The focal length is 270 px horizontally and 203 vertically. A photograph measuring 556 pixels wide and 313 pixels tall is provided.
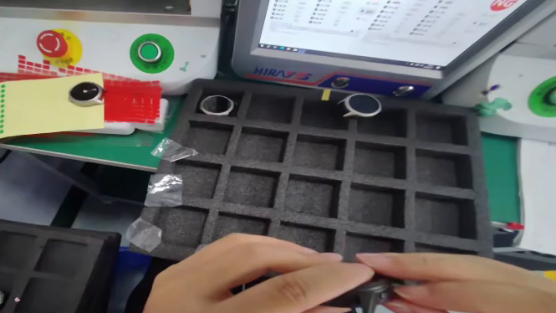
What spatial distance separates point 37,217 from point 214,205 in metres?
0.72

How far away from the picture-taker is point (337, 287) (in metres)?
0.10

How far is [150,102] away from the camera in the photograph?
34.6 cm

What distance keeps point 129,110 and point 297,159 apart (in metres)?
0.23

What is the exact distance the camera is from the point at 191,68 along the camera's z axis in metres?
0.37

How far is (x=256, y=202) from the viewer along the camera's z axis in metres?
0.31

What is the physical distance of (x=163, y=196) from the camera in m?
0.27

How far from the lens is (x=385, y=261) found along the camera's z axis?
12.2cm

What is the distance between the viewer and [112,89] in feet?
1.12

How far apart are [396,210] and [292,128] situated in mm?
171

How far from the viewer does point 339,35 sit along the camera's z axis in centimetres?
36.8

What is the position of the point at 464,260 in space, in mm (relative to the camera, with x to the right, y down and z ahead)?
(74, 58, 128)

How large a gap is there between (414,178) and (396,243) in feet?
0.33

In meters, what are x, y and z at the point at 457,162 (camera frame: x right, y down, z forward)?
(0.203, 0.018, 0.400)

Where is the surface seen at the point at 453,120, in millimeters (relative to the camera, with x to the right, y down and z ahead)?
(210, -51, 442)

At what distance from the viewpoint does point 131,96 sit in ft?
1.13
